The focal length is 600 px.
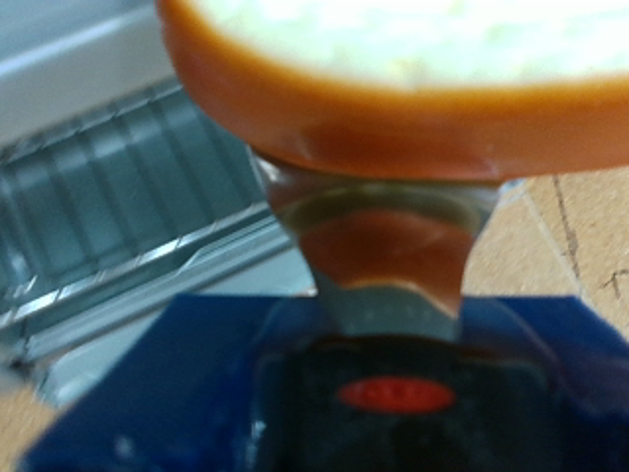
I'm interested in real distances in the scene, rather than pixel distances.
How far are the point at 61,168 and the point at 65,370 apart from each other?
0.340 ft

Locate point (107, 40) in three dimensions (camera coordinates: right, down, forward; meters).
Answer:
(-0.061, -0.054, 0.169)

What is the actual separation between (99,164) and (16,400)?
7.18 inches

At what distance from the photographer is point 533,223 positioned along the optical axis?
0.41 m

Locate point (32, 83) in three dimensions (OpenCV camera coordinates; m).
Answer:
(-0.082, -0.042, 0.169)

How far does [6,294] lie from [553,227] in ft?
1.08

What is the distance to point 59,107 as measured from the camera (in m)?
0.18

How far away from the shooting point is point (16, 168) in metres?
0.28

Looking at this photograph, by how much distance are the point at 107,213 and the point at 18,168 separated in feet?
0.17

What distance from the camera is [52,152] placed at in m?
0.28

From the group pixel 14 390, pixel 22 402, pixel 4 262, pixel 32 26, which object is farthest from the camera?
pixel 22 402

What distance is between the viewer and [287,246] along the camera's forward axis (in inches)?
12.78

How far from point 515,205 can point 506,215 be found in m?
0.01

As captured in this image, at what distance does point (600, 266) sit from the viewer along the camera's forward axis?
40.4 centimetres

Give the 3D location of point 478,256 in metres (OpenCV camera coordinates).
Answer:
(0.103, 0.015, 0.402)

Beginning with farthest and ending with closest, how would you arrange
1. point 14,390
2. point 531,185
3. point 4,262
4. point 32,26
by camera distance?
point 531,185
point 14,390
point 4,262
point 32,26

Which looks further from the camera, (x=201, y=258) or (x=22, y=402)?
(x=22, y=402)

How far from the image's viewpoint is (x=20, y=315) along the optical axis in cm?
25.6

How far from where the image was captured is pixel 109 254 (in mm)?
264

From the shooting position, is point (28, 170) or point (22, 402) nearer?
point (28, 170)

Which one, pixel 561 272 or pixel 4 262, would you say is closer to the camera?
pixel 4 262

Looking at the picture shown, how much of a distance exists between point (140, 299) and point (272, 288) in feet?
0.22

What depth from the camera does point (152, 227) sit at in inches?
10.56
